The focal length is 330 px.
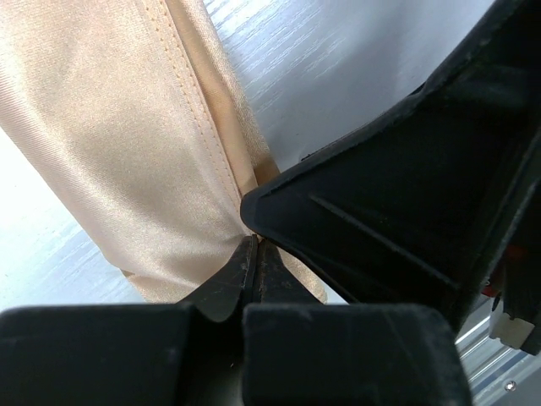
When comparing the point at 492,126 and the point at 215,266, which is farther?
the point at 215,266

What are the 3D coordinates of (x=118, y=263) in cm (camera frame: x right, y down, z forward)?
(-6.9, 2.5, 14.8)

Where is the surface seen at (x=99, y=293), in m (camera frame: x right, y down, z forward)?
(-0.085, 0.042, 0.161)

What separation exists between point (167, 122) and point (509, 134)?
0.11 m

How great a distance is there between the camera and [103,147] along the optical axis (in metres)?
0.12

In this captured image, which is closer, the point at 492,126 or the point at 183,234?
the point at 492,126

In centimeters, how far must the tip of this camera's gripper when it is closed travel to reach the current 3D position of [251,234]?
0.6

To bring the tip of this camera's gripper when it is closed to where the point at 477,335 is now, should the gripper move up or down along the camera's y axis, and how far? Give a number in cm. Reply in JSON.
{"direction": "down", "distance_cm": 7.8}

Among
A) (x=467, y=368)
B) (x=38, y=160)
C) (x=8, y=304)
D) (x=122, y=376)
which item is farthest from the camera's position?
(x=467, y=368)

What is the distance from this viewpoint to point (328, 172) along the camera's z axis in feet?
0.32

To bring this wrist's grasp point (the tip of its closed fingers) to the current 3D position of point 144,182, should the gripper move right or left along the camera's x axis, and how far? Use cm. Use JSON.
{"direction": "left", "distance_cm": 4.6}

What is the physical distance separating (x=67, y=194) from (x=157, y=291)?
60 millimetres

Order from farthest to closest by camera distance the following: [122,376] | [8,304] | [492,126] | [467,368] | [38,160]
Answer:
[467,368]
[8,304]
[38,160]
[492,126]
[122,376]

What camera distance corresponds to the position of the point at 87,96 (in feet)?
0.38

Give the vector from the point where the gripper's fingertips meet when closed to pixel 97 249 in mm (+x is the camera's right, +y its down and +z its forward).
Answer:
(-76, 3, 4)

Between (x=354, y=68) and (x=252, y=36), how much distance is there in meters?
0.05

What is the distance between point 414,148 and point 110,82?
10.4 centimetres

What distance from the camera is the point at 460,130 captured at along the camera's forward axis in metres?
0.07

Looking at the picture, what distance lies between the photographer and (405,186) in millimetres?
85

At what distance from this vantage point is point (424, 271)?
0.09 meters

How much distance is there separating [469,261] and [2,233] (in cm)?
17.5

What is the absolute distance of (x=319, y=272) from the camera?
107 millimetres

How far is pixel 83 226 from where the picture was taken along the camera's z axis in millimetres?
139

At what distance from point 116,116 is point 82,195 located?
34 millimetres

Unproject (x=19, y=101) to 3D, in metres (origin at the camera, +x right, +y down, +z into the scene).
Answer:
(-0.085, -0.036, 0.109)

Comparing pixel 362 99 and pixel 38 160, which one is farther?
pixel 362 99

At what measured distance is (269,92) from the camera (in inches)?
5.87
